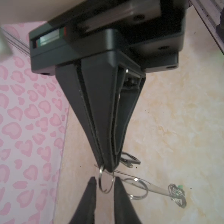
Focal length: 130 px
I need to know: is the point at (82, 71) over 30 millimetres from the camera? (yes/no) yes
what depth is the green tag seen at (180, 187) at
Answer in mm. Estimated at 326 millimetres.
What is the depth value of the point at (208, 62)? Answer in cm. Its depth is about 39.7 centimetres.
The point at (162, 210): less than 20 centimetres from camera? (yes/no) no
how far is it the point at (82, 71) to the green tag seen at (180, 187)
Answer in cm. Roughly 37.4 centimetres.
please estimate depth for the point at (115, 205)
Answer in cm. 7.1 centimetres or so.
